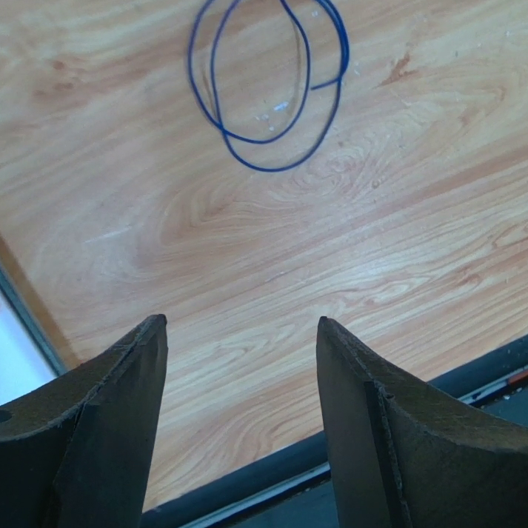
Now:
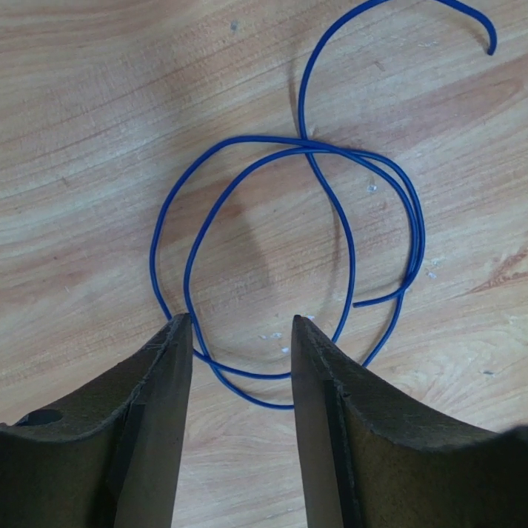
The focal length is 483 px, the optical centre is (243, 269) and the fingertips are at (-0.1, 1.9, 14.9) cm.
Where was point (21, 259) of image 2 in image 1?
[107, 60]
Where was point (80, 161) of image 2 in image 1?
out of view
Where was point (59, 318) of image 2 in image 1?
[127, 104]
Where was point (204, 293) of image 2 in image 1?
[220, 85]
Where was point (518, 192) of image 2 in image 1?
[397, 17]
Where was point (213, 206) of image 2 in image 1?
[220, 26]
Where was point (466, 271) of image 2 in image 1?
[376, 70]
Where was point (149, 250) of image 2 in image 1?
[187, 54]
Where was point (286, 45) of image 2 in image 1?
out of view
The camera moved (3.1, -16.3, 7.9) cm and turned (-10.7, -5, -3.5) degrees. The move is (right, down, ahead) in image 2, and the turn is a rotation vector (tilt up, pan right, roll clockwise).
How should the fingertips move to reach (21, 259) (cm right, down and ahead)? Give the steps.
In image 1: (107, 60)
Lens distortion: small
With the camera's turn undone = (107, 60) rotated by (10.7, 5, 3.5) degrees = (156, -60)
Disparity in y = -60 - 259 = -319 px
Pixels from centre = -60 - 269 = -329 px
Depth = (focal length * move down - pixels from centre * move ahead) / disparity = (483 * (-16.3) - (-329) * 7.9) / (-319) = (-7872.9 - (-2599.1)) / (-319) = -5273.8 / (-319) = 16.5 cm
Right of the camera = (x - centre x) * depth / focal length = (21 - 243) * 16.5 / 483 = -7.6 cm
Down from the camera = (y - centre y) * depth / focal length = (259 - 269) * 16.5 / 483 = -0.3 cm
From the fingertips = (right, down, depth) - fingertips = (-7.6, -0.3, 16.5) - (-0.1, 1.9, 14.9) = (-7.5, -2.2, 1.6) cm
If I closed now, would that point be between the fingertips? no
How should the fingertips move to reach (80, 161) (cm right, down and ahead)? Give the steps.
In image 1: out of view, so can't triangulate
Estimated depth ≈ 15.1 cm
Right of the camera = (x - centre x) * depth / focal length = (80 - 243) * 15.1 / 483 = -5.1 cm
Down from the camera = (y - centre y) * depth / focal length = (161 - 269) * 15.1 / 483 = -3.4 cm
From the fingertips = (right, down, depth) - fingertips = (-5.1, -3.4, 15.1) - (-0.1, 1.9, 14.9) = (-5.0, -5.3, 0.2) cm
If I closed now, would that point be between the fingertips? no
